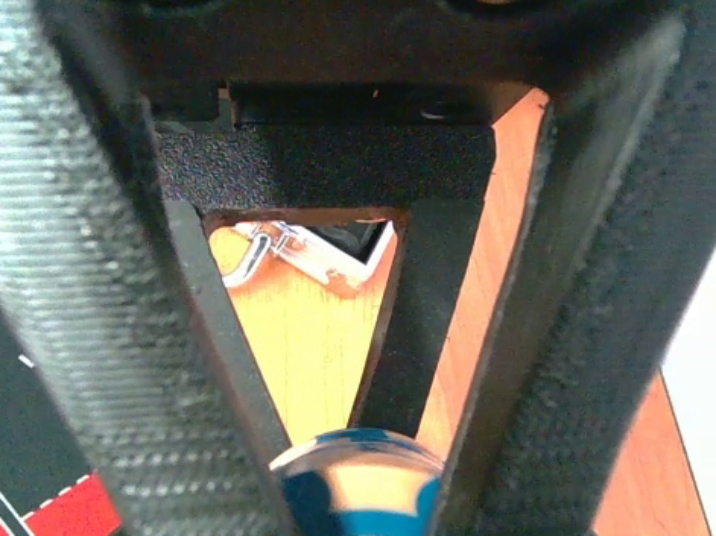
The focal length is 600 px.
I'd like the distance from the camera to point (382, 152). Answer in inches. 3.9 in.
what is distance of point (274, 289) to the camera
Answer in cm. 31.9 cm.
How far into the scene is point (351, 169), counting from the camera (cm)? 9.7 cm.
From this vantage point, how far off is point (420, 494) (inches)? 2.5 in.
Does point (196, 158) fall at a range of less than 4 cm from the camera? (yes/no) No.
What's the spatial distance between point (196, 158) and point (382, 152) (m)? 0.030 m.
